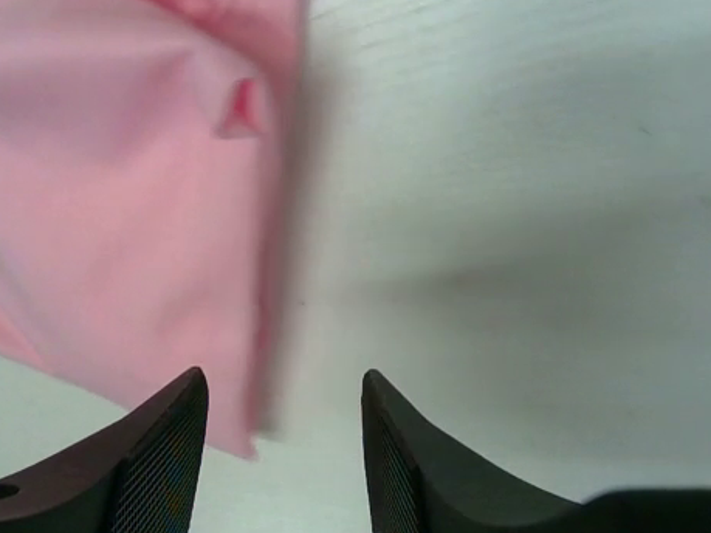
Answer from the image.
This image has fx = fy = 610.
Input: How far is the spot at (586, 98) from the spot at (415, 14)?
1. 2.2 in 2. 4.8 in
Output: 1
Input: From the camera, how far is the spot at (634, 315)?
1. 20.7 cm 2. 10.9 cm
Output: 1
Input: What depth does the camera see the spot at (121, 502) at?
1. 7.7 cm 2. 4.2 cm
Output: 1
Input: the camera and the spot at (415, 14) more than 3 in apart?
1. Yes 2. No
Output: 1
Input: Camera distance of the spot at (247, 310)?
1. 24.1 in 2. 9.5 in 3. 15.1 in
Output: 2
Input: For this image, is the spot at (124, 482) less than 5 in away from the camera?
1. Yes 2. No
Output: 1
